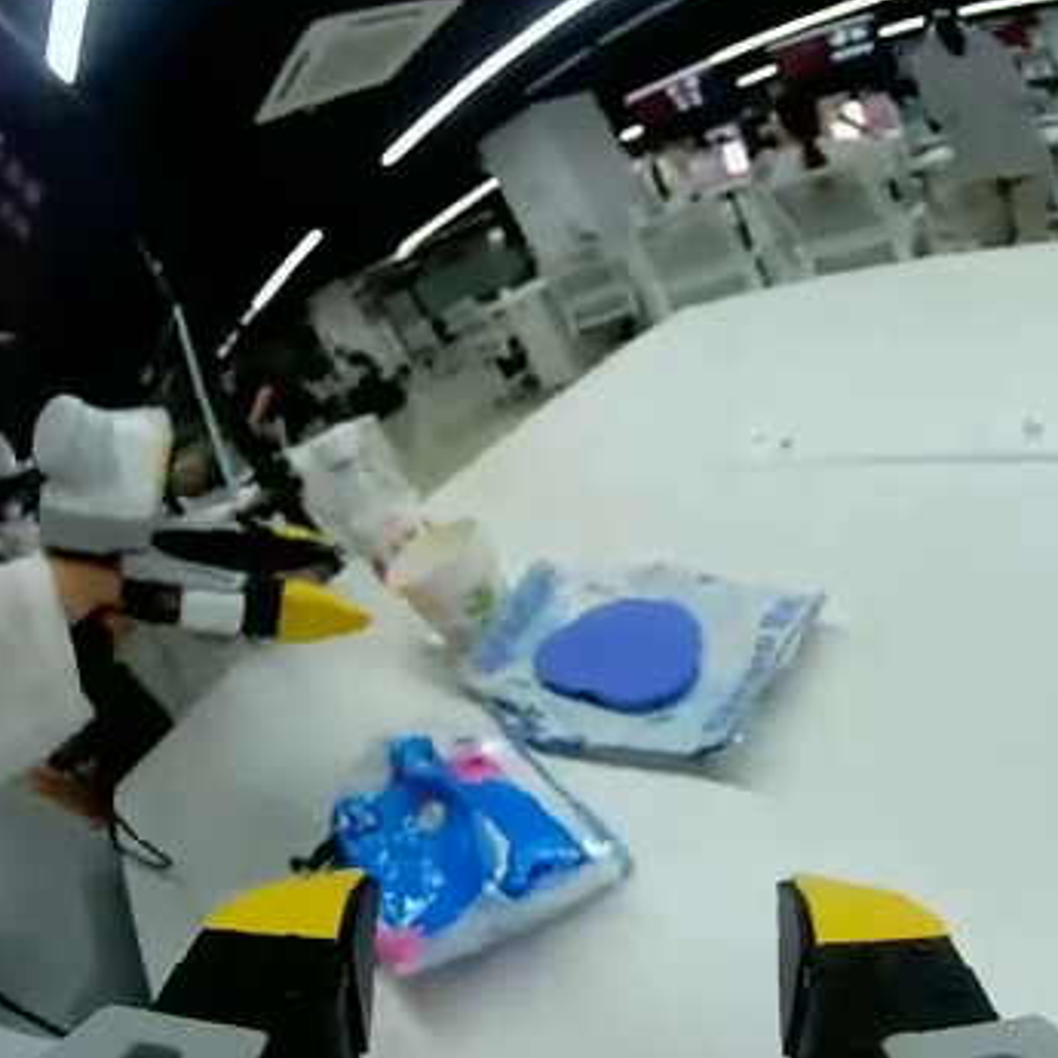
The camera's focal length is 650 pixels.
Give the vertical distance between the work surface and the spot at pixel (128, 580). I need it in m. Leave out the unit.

0.191

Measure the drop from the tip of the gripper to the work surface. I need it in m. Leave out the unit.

0.112

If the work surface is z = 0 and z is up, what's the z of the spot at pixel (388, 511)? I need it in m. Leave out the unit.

0.112

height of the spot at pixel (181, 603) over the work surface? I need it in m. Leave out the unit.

0.164

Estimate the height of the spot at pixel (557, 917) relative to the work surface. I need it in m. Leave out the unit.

0.000

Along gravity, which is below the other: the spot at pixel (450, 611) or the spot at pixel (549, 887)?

spot at pixel (549, 887)

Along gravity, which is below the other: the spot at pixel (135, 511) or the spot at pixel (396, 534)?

spot at pixel (396, 534)

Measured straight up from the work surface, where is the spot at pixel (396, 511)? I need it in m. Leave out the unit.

0.109

